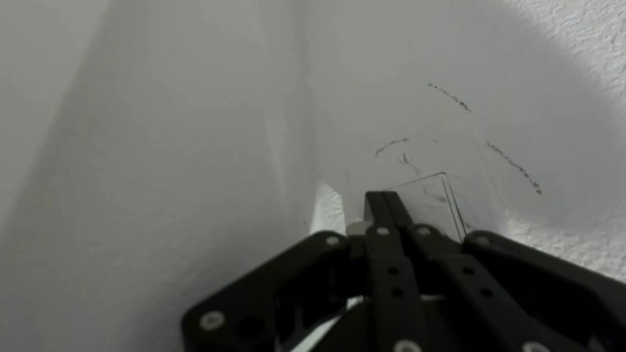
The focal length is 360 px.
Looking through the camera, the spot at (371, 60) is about 24 cm away.
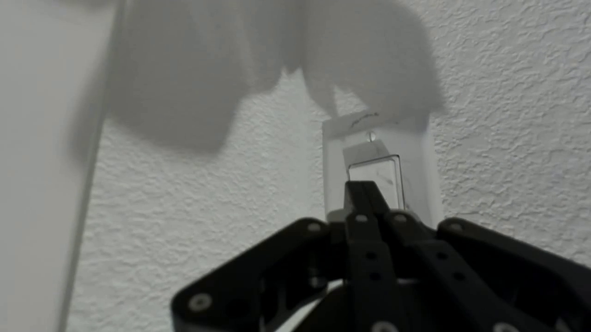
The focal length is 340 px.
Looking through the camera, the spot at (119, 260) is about 14 cm away.
